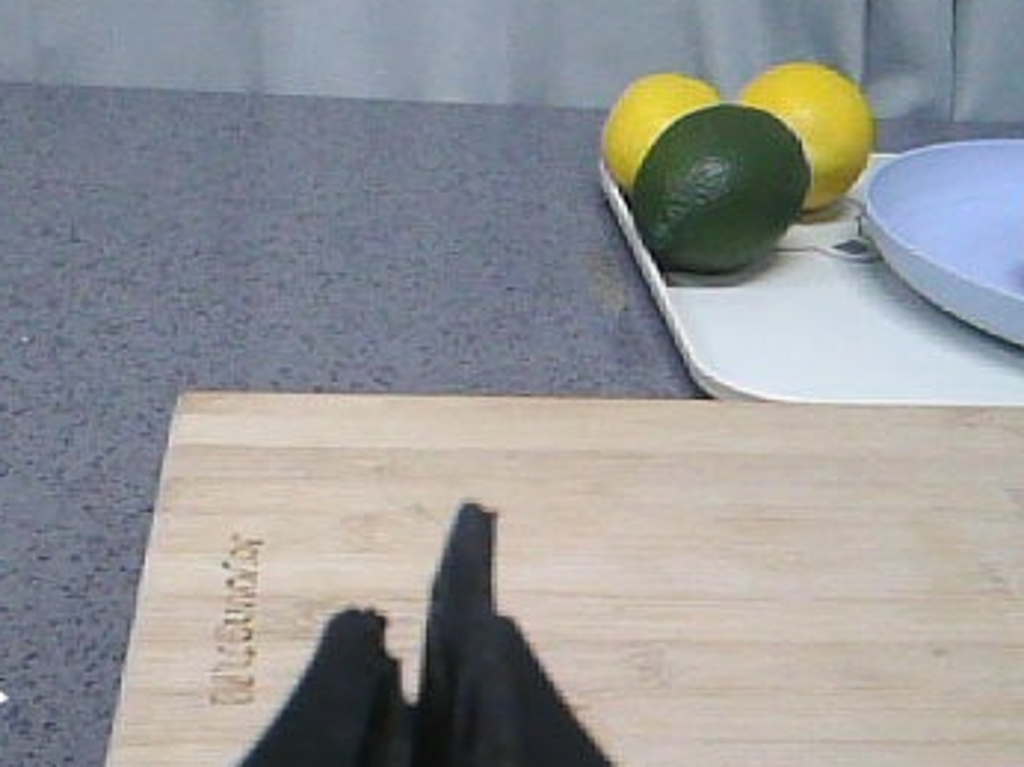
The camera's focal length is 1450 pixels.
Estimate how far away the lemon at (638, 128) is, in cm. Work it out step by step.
Real size ≈ 5.5 cm
Edges: (605, 162), (689, 78)
Size in the image = √((689 - 605)² + (162 - 78)²) = 119 px
Distance = focal length × real size / size in the image = 1450 × 5.5 / 119 = 67.0 cm
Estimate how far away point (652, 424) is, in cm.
47.3
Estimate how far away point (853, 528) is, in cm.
42.5
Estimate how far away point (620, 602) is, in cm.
38.6
